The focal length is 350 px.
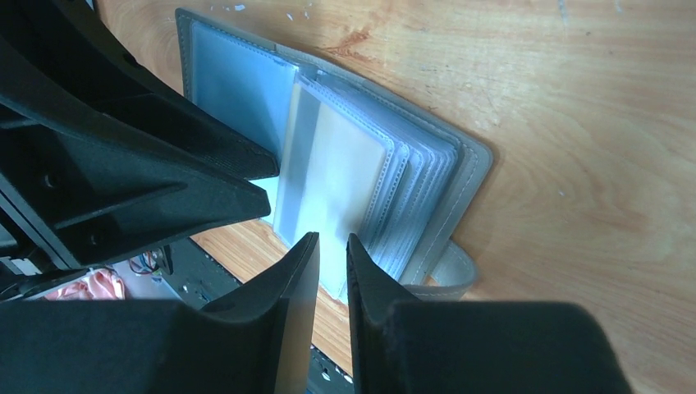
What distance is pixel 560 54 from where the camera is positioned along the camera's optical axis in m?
0.095

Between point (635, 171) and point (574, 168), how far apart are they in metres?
0.014

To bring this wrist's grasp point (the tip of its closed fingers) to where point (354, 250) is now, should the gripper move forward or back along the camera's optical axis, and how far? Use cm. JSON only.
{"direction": "back", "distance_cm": 3.0}

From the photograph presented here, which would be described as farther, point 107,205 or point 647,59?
point 107,205

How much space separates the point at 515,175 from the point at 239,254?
228 millimetres

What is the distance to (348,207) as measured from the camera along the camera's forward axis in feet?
0.484

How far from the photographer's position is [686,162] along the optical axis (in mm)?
86

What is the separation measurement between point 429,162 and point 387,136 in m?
0.017

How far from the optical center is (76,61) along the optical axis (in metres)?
0.144

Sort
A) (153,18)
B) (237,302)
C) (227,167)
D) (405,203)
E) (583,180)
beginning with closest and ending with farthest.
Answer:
(237,302) → (583,180) → (405,203) → (227,167) → (153,18)

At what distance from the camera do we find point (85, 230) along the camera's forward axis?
0.144 m

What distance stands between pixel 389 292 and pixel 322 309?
6.09 inches

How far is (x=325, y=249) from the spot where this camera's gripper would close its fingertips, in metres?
0.022

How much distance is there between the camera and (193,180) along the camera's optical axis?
5.59 inches

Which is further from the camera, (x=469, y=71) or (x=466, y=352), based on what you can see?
(x=469, y=71)

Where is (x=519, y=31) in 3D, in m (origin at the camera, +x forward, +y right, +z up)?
(0.099, 0.050, 0.046)

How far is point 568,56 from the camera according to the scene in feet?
0.308

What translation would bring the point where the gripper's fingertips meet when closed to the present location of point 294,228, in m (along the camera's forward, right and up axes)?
(0.035, -0.020, 0.002)

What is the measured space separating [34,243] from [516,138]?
182mm

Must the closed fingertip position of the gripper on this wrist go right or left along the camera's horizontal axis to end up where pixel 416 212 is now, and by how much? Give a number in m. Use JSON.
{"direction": "right", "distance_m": 0.032}

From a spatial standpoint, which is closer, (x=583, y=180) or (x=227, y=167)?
(x=583, y=180)

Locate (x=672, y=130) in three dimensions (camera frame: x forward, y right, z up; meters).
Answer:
(0.085, 0.080, 0.016)

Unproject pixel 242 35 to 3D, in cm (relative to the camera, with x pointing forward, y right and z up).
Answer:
(15.9, -4.6, 7.2)

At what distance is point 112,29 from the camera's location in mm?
295

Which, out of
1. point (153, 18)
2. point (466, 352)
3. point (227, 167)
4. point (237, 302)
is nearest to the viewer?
point (466, 352)

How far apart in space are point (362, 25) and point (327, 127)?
4.0cm

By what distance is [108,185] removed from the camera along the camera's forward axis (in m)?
0.138
